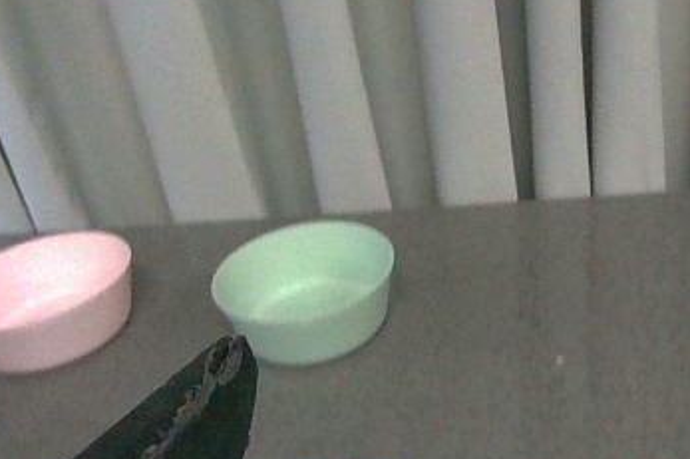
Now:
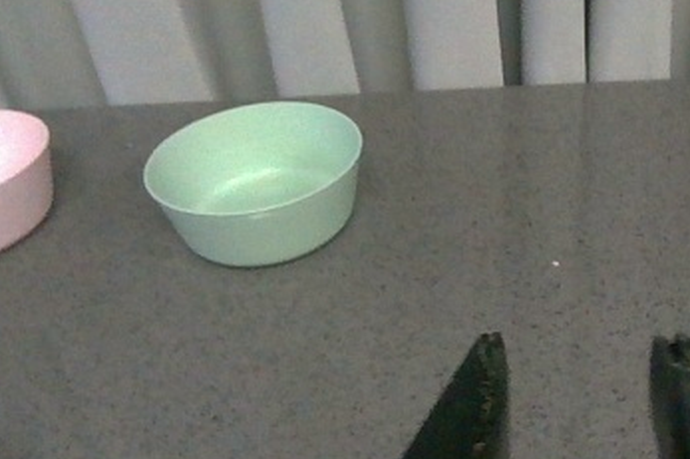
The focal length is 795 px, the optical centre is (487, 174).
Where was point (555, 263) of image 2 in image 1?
[560, 359]
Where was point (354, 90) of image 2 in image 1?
[387, 207]
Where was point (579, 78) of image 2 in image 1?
[584, 192]
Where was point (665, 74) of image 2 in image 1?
[661, 186]
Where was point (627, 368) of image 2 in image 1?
[618, 450]
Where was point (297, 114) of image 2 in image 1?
[337, 232]
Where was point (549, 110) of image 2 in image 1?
[557, 222]
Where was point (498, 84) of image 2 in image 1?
[512, 199]
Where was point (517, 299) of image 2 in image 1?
[527, 391]
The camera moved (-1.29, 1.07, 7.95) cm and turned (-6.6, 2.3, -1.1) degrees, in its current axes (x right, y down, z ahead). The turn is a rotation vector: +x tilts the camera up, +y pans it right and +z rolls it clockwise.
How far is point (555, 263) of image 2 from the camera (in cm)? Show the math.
Match in image 1: (560, 359)
Lens distortion: small
Without the rotation = (560, 359) rotated by (6.6, -2.3, 1.1) degrees = (524, 265)
Shift in x = 524 - 555 = -31 px
Pixels from centre = 524 - 487 = 37 px
Depth = (focal length × move right - pixels from centre × move ahead) / shift = (795 × (-1.29) - 37 × 7.95) / (-31) = (-1025.55 - 294.15) / (-31) = -1319.7 / (-31) = 42.6 cm
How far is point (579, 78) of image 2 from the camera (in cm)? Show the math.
Match in image 1: (584, 192)
Lens distortion: small
Without the rotation = (584, 192) rotated by (6.6, -2.3, 1.1) degrees = (553, 102)
Shift in x = 553 - 579 = -26 px
Pixels from centre = 553 - 487 = 66 px
Depth = (focal length × move right - pixels from centre × move ahead) / shift = (795 × (-1.29) - 66 × 7.95) / (-26) = (-1025.55 - 524.7) / (-26) = -1550.25 / (-26) = 59.6 cm
